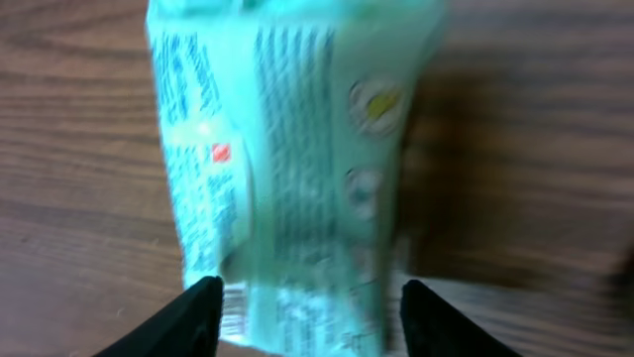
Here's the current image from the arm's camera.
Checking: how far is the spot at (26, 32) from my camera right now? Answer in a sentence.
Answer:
Seen from the camera, the spot at (26, 32) lies at a depth of 0.125m.
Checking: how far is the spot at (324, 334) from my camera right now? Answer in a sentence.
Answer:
Seen from the camera, the spot at (324, 334) lies at a depth of 0.099m.
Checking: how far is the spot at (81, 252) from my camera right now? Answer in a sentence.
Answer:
Seen from the camera, the spot at (81, 252) lies at a depth of 0.150m.
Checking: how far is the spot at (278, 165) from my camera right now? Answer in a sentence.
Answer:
Seen from the camera, the spot at (278, 165) lies at a depth of 0.081m.
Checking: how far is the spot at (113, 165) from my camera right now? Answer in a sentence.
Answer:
Seen from the camera, the spot at (113, 165) lies at a depth of 0.130m.
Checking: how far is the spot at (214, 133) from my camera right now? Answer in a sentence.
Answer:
Seen from the camera, the spot at (214, 133) lies at a depth of 0.083m.
